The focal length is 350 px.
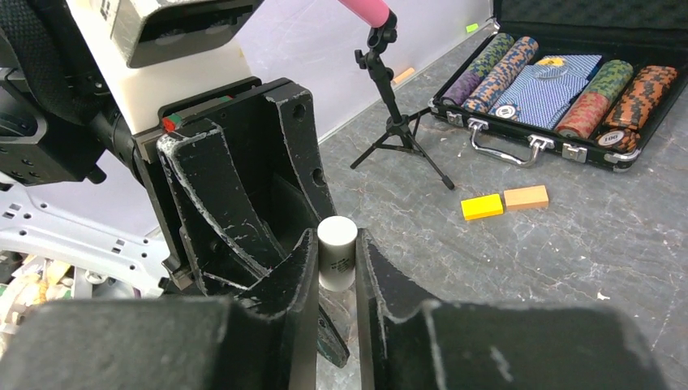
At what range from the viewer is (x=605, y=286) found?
371 mm

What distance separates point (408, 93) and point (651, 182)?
0.409 m

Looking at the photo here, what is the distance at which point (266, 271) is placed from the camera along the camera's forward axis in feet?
0.483

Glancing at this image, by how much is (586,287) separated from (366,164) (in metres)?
0.366

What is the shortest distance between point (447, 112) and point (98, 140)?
0.487m

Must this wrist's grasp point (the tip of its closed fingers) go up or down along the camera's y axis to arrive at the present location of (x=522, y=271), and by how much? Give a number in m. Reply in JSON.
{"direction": "down", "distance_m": 0.073}

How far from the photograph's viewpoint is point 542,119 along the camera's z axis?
499mm

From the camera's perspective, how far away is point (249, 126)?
0.505 feet

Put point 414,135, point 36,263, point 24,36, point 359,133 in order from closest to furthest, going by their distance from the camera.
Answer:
point 24,36 < point 414,135 < point 359,133 < point 36,263

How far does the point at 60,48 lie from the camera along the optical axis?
156mm

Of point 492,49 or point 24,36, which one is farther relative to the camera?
point 492,49

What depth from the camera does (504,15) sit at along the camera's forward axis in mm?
619

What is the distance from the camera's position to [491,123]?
0.519 m

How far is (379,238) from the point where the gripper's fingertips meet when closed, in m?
0.381

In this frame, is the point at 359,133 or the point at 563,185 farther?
the point at 359,133

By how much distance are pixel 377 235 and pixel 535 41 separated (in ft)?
1.365

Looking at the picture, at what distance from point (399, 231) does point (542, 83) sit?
1.037 ft

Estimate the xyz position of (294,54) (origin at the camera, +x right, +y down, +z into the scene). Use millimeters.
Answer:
(-91, -269, 664)

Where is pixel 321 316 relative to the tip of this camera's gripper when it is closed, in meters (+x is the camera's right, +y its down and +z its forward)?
(-0.008, 0.036, 0.005)

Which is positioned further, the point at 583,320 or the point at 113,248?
the point at 113,248

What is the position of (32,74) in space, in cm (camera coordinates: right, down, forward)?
(-14.5, -5.7, 16.3)

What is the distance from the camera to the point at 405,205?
538mm

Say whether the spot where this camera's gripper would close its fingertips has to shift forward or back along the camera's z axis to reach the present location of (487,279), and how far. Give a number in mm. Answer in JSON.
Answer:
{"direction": "forward", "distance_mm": 276}

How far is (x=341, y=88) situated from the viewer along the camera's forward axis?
0.753 m

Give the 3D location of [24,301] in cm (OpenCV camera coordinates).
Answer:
(-64.1, 21.3, 70.2)

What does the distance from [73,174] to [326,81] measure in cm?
57.3

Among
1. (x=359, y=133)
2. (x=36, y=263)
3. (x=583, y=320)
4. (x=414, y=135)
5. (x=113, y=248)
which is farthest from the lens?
(x=36, y=263)
